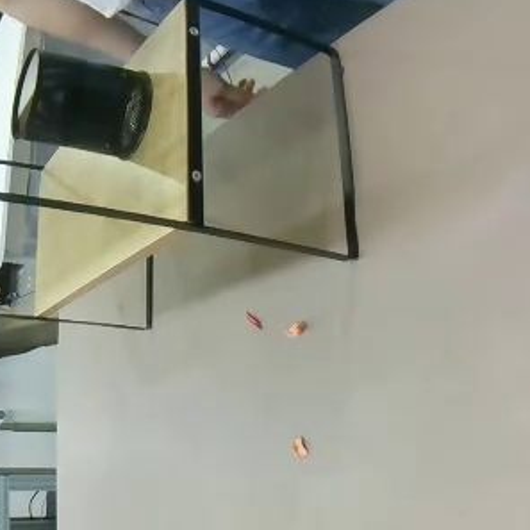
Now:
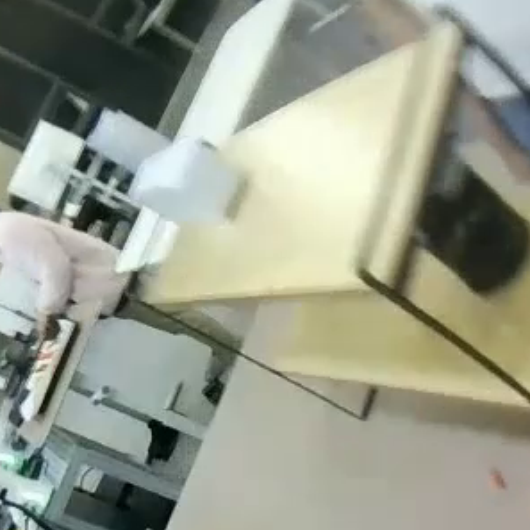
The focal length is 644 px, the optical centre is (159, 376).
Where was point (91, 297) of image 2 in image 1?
out of view
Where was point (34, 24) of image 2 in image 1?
out of view
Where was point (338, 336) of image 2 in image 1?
[61, 258]
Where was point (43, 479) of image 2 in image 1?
out of view
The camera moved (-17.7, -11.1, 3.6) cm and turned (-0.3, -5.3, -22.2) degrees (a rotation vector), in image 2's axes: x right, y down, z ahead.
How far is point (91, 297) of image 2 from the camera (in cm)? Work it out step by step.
Same point in image 1: out of view, so can't triangulate
Estimated depth ≈ 237.6 cm
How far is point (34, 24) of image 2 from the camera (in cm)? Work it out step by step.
Same point in image 1: out of view, so can't triangulate
Estimated depth ≈ 511.2 cm
